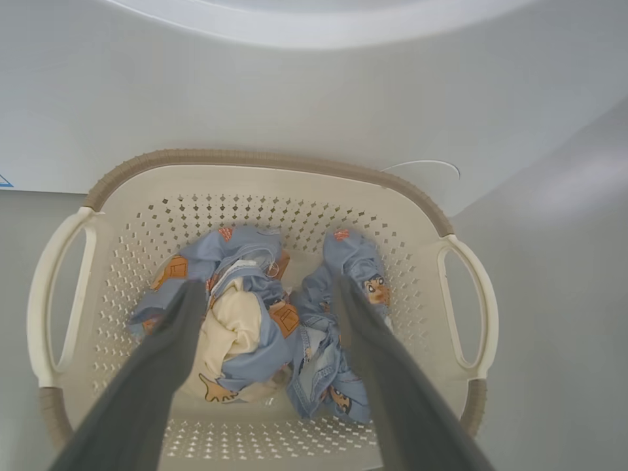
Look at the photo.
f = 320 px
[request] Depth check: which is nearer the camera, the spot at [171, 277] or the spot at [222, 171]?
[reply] The spot at [222, 171].
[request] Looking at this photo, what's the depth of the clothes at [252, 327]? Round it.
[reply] 24 cm.
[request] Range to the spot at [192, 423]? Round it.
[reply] 25 cm.
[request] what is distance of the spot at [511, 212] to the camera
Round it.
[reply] 53 cm.
